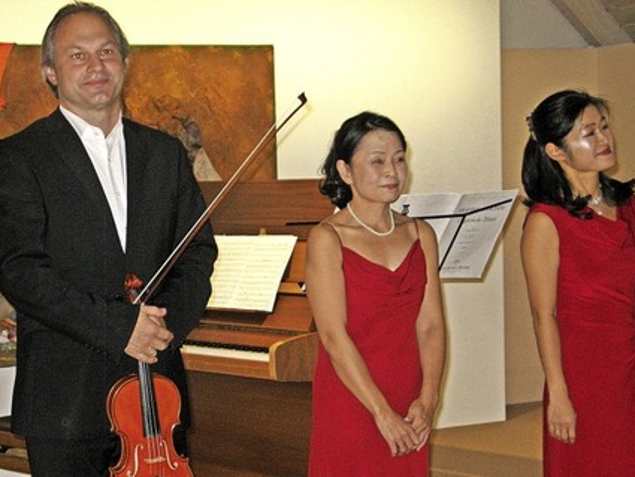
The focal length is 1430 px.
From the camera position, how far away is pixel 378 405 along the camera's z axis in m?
3.23

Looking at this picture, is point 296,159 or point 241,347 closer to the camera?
point 241,347

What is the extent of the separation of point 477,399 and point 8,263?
473 centimetres

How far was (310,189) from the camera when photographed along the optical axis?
16.4 ft

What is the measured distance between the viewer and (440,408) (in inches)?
270

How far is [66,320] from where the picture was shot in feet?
8.32

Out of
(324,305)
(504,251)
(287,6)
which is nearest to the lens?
(324,305)

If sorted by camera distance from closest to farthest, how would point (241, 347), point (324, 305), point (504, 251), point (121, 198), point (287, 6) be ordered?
1. point (121, 198)
2. point (324, 305)
3. point (241, 347)
4. point (287, 6)
5. point (504, 251)

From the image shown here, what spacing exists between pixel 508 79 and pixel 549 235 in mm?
4136

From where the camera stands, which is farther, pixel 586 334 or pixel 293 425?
pixel 293 425

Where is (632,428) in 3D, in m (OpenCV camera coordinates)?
(0.78, 0.47, 3.53)

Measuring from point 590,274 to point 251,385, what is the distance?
5.79 ft

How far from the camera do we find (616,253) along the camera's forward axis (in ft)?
11.6

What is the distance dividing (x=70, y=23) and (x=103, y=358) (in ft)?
2.07

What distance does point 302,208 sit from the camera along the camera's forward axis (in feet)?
16.4

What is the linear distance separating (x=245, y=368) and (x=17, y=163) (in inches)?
79.7

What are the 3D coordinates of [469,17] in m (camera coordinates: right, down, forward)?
(0.73, -1.06, 6.85)

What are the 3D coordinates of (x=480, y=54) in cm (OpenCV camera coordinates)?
(78, -88, 689)

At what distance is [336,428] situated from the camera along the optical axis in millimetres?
3353

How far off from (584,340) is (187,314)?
4.00 ft

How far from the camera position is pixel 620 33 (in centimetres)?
763

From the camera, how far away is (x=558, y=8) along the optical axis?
7.70 m
